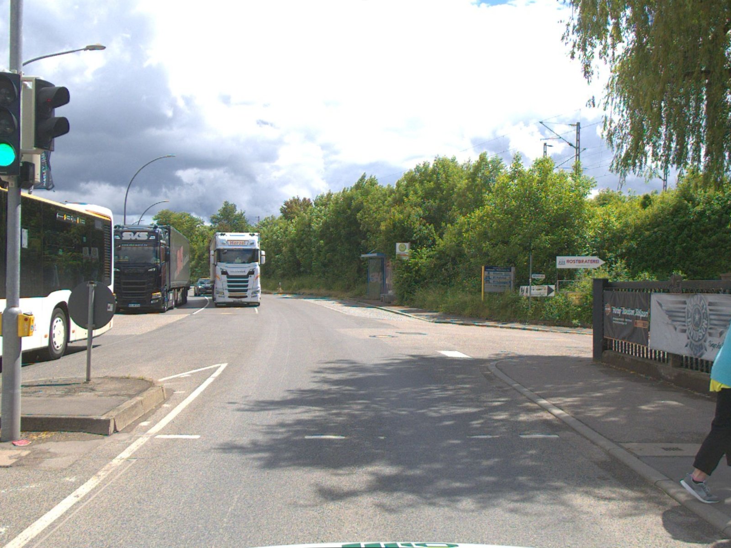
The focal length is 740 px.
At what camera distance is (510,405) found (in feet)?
29.1

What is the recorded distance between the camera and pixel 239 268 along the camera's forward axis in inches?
1593

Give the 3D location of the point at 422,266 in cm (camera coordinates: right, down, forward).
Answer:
(320, -38, 4123)

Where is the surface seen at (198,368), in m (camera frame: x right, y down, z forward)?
(-2.81, 1.52, 12.39)

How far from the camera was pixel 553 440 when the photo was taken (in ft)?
22.8

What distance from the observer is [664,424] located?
293 inches

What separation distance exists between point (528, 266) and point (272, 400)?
2482 centimetres

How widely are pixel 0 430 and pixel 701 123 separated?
1433 cm

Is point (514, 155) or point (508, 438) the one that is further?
point (514, 155)

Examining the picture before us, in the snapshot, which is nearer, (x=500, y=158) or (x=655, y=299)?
(x=655, y=299)

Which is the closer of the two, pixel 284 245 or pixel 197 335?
pixel 197 335

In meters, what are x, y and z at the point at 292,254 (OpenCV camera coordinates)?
(-7.70, -1.94, 77.24)

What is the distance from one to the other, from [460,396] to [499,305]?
2187 cm

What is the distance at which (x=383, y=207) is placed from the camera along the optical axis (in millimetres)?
51795

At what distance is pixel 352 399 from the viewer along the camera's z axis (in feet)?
30.6

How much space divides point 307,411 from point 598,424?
10.4ft

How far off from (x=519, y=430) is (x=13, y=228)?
5.11 m

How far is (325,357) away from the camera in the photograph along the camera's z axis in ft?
47.3

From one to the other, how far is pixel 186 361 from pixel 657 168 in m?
11.5

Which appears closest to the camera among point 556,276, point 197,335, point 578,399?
point 578,399

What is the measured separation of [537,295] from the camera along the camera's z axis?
1196 inches

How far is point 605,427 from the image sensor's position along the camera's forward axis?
7.35 metres

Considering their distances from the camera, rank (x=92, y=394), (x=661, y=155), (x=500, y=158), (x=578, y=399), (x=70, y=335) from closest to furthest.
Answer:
1. (x=92, y=394)
2. (x=578, y=399)
3. (x=70, y=335)
4. (x=661, y=155)
5. (x=500, y=158)
